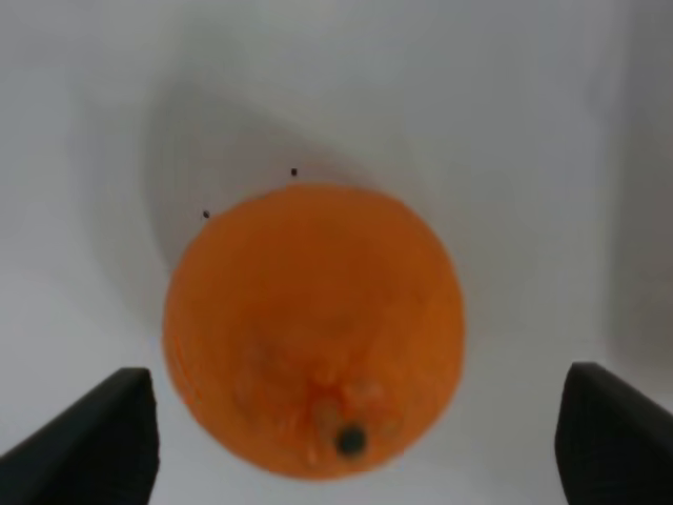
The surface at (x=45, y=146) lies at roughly 22.1 cm from the camera.
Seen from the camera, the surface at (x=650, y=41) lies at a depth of 21.0 cm.
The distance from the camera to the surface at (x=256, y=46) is 21.2 cm.
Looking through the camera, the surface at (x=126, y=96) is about 21.7 cm away.
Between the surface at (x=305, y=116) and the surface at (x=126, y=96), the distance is 6.0 cm.
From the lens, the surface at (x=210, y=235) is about 21.4 cm away.
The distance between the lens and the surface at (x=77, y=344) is 24.0 cm.
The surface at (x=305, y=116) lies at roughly 21.8 cm from the camera.
